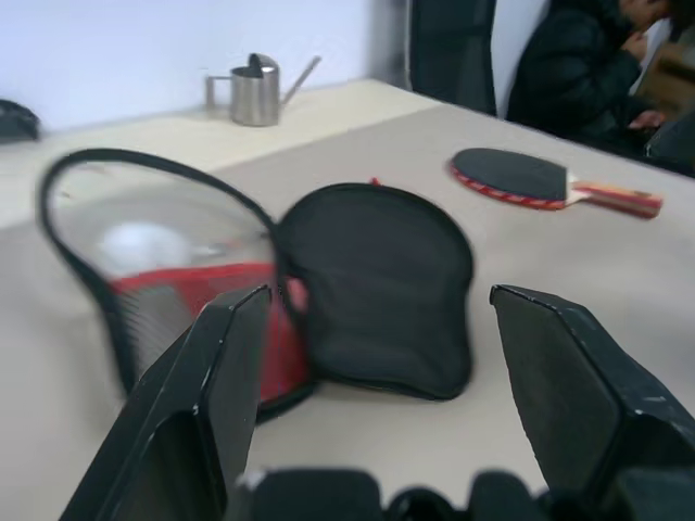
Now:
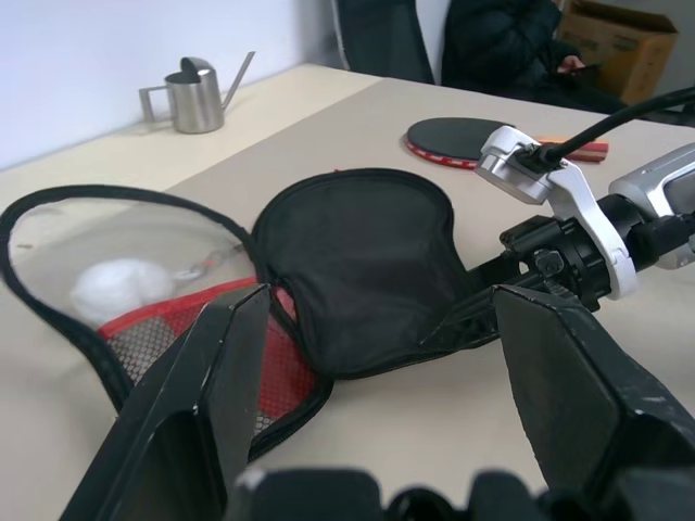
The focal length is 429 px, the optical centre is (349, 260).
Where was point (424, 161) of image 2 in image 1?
[464, 187]
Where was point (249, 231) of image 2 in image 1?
[275, 222]
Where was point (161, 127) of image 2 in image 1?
[219, 115]
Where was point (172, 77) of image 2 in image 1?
[237, 70]
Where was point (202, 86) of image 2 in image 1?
[264, 82]
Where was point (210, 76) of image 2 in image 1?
[273, 74]
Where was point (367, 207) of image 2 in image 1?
[396, 220]
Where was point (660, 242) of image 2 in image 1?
moved
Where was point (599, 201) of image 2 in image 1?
moved
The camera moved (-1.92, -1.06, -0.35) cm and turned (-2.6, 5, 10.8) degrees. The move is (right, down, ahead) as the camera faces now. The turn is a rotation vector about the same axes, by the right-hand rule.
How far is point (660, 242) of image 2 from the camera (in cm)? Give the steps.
Same point in image 1: it moved, so can't triangulate
Depth by eye ≈ 23.5 cm
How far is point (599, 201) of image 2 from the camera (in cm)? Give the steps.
Same point in image 1: it moved, so can't triangulate
Depth by eye ≈ 25.6 cm
